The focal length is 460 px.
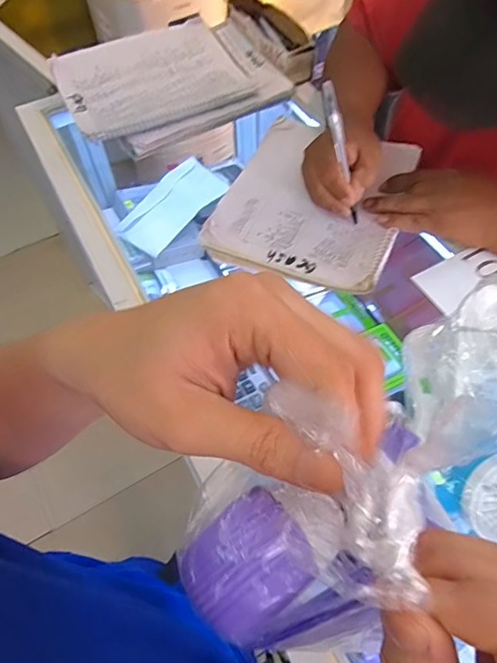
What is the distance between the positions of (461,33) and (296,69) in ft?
1.17

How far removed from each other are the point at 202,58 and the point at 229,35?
77 millimetres

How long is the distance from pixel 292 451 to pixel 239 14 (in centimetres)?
79.7

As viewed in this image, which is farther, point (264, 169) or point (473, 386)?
point (264, 169)

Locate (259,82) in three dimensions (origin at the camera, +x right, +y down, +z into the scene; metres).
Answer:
(0.016, -0.354, 0.662)

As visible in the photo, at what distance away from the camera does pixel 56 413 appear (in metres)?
0.26

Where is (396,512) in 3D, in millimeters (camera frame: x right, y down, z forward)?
(40, 50, 124)

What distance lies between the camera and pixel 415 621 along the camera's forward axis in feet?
0.39

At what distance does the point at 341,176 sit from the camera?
491mm

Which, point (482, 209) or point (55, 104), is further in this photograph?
point (55, 104)

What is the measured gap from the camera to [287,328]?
15.8 centimetres

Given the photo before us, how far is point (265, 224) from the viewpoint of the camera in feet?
1.75

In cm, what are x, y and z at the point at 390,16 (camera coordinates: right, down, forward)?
(17.6, -38.8, 57.6)

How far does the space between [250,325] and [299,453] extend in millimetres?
47

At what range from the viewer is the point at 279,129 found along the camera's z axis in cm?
63.3

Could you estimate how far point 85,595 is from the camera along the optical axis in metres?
0.28

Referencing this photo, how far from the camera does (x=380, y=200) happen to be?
1.764 ft

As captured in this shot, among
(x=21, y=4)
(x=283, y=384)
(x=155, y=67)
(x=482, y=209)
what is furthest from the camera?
(x=21, y=4)

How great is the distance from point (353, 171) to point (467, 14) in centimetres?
17.5

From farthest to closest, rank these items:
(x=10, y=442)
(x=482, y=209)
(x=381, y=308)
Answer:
(x=381, y=308) > (x=482, y=209) > (x=10, y=442)

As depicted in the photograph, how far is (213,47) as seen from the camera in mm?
702

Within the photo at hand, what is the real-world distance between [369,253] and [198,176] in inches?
19.51

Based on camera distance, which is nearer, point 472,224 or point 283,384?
point 283,384
